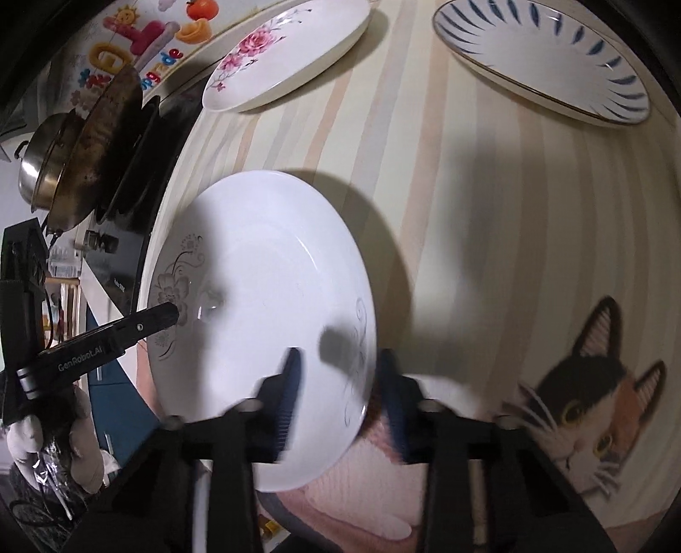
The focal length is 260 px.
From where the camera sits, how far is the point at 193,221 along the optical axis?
0.186 m

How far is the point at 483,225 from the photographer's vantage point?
11.7 cm

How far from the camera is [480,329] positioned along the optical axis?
0.371 ft

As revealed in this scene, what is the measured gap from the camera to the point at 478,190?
0.119 meters

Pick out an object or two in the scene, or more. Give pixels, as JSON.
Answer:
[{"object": "blue-striped plate", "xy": [541, 59]}, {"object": "steel pot", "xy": [38, 166]}, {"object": "wok", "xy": [106, 141]}]

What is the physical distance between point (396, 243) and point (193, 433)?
125mm

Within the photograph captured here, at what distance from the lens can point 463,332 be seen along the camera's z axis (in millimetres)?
117

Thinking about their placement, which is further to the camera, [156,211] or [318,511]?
[156,211]

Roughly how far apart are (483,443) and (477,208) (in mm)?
108

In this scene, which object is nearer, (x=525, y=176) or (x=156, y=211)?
(x=525, y=176)

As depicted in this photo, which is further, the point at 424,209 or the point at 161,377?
the point at 161,377

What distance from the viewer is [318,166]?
0.163m

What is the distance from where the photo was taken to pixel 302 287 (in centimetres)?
15.7

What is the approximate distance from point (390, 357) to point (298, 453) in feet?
0.265

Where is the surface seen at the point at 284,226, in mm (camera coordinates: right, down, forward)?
(-35, -39, 162)

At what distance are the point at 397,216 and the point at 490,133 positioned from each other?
0.079 metres

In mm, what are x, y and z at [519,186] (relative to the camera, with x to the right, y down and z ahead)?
(95, -54, 109)

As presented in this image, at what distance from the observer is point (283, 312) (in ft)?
0.529
